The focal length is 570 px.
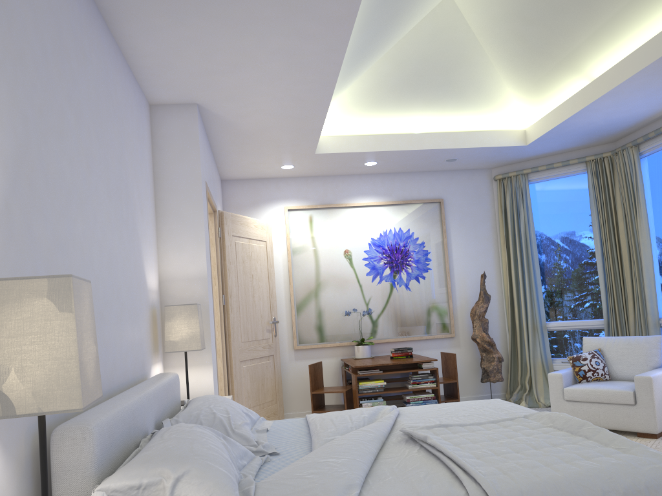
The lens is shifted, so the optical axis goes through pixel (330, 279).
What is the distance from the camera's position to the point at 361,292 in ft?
19.4

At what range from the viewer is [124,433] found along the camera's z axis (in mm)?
1861

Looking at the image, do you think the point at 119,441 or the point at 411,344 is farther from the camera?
the point at 411,344

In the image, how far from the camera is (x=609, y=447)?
77.7 inches

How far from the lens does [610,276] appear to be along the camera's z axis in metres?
5.43

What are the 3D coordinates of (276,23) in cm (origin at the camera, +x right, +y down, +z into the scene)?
(-27, -125, 280)

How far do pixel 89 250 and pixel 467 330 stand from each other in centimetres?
454

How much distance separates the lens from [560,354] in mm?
5756

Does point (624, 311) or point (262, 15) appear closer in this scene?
point (262, 15)

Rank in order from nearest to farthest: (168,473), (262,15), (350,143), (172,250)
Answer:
(168,473), (262,15), (172,250), (350,143)

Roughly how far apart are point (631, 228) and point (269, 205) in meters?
3.45

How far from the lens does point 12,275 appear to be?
4.92ft

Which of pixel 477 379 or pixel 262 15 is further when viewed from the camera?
pixel 477 379

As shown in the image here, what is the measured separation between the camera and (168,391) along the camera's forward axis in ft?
8.94

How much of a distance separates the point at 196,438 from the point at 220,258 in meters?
3.25

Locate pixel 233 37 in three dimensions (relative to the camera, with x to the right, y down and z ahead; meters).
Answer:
(-0.49, -1.23, 2.91)

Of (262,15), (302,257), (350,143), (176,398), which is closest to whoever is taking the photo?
(262,15)

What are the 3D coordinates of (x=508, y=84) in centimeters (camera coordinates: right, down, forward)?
(156, -171, 502)

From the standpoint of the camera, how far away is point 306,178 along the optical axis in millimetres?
5931

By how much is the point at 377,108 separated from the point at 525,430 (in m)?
3.55

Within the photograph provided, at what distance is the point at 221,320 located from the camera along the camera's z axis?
4.83 metres

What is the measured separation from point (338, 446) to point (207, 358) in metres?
1.73

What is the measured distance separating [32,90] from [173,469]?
1.19 meters
